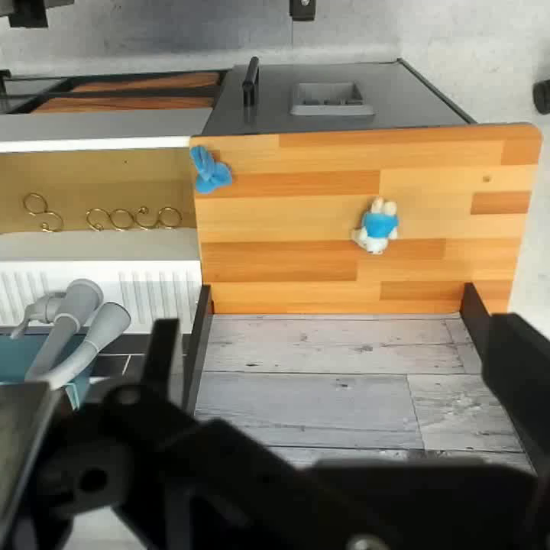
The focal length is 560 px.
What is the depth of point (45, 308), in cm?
76.6
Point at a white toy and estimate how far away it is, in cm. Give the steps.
Position in the image: (375, 234)
Opposite edges: (365, 249), (395, 203)
Apparent span = sqrt((395 - 365)^2 + (249 - 203)^2) = 55 px
Physical span: about 6.6 cm
Depth = focal length * physical span / apparent span = 560 * 6.6 / 55 = 67.2 cm
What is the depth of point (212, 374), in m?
0.680
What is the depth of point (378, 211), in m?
0.675
